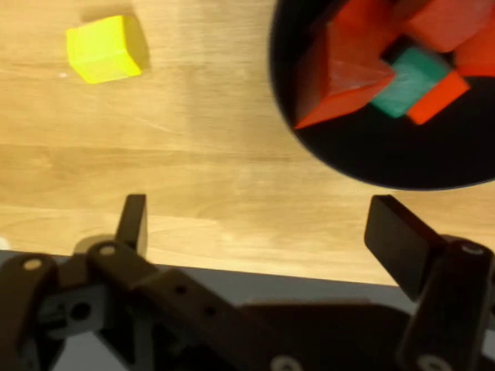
- Which side of the green block at pixel (x=420, y=68), right or left in the camera view, faces away from the bright yellow block at pixel (x=107, y=51)?
- Right.
- Moving from the green block at pixel (x=420, y=68) to the bright yellow block at pixel (x=107, y=51), does the horizontal pixel coordinate increase?
- No.
- Suppose a robot must pull the black bowl at pixel (x=477, y=144), not push it, so it ends up further off-centre in the image. Which side of the black bowl at pixel (x=477, y=144) should the gripper hold, left or right?
- Right.
- Should a person facing the camera turn left to look at the black bowl at pixel (x=477, y=144)?
- Yes.
